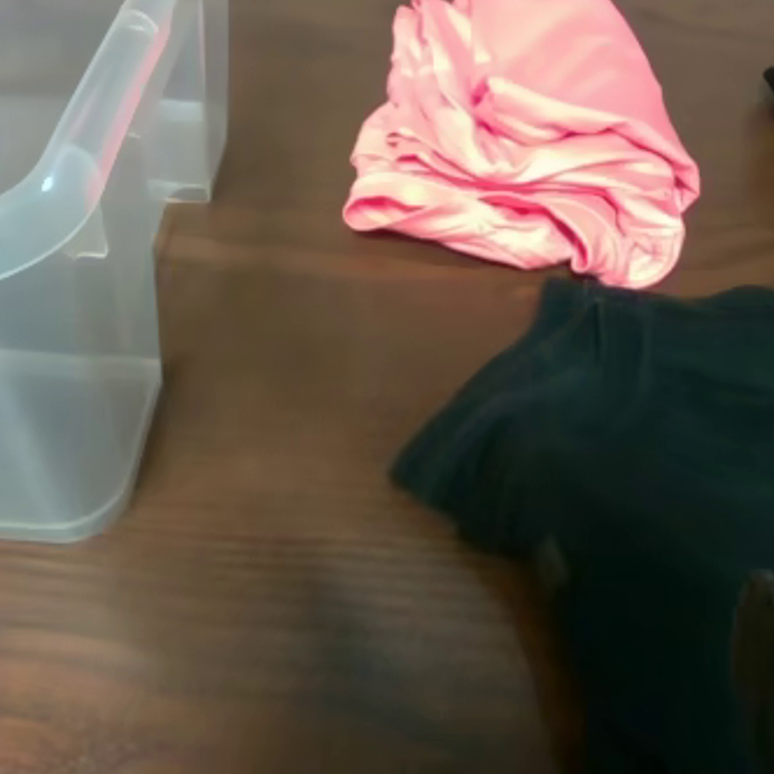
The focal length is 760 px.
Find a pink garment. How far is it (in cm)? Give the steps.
Location: (521, 159)
Edge pixels: (387, 90), (691, 159)
Size in the image = sqrt((691 - 387)^2 + (159 - 90)^2) = 312 px
True size ≈ 14.5 cm
Distance from the camera = focal length * true size / size in the image = 760 * 14.5 / 312 = 35.3 cm
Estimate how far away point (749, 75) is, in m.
0.444
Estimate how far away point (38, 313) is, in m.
0.151
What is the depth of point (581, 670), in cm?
20.0
